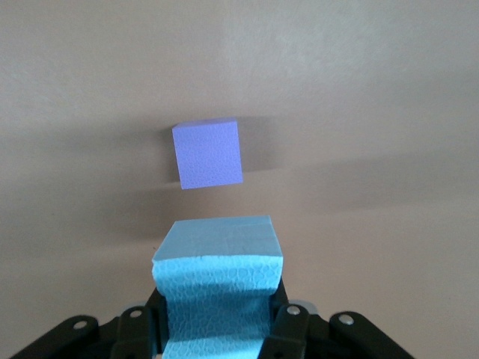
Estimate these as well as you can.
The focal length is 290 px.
If a second camera were placed far out along the first camera's view direction, facing back at it, which object would it see as closer, the blue block at pixel (x=218, y=288) or the purple block at pixel (x=208, y=153)?
Answer:
the purple block
For which would a laser rangefinder at the camera measure a longer light flight time: the purple block at pixel (x=208, y=153) or the blue block at pixel (x=218, y=288)?
Answer:
the purple block
